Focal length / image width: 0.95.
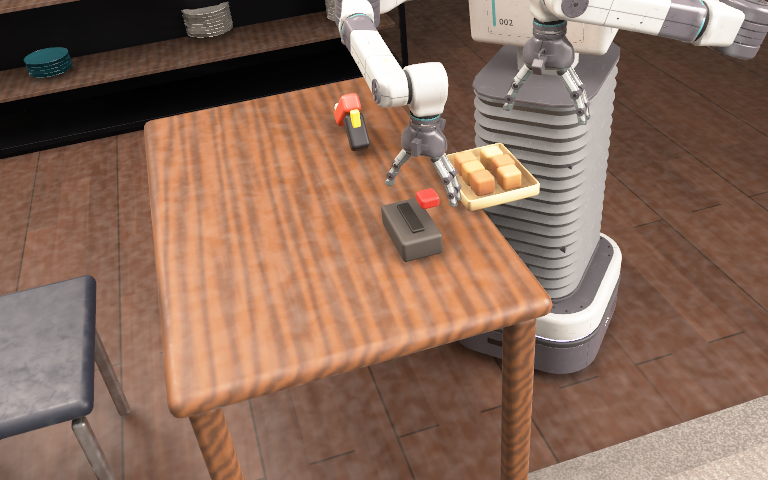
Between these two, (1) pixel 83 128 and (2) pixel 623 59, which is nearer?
(1) pixel 83 128

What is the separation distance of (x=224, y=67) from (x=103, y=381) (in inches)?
93.48

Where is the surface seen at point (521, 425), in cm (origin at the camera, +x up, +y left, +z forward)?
(-41.4, -30.7, 163.9)

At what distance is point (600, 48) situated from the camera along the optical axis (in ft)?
5.711

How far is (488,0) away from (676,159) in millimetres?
1778

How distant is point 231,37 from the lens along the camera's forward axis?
4.052 m

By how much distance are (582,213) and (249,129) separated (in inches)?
38.00

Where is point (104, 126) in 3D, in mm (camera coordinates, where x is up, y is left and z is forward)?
(592, 1458, 3832)

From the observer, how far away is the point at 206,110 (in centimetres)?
222.8

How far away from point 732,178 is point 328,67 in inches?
87.89

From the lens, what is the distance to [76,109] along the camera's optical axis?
4034 mm

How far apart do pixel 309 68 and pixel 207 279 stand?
2.871 m

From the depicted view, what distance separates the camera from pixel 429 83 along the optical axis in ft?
4.402

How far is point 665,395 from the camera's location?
2177 millimetres

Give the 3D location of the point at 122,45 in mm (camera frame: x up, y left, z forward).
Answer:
(1071, 1440, 4047)

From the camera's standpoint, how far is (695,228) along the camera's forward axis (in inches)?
110.75

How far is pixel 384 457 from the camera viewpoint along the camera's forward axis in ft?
6.836

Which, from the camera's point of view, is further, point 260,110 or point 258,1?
point 258,1

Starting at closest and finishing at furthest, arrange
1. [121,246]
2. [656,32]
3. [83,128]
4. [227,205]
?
[656,32] < [227,205] < [121,246] < [83,128]

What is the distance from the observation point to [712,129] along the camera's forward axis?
11.163ft

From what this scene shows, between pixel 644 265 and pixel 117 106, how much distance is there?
2.880 metres

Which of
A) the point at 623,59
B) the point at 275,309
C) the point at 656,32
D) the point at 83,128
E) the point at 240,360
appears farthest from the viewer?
the point at 623,59

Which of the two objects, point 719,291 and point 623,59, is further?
point 623,59
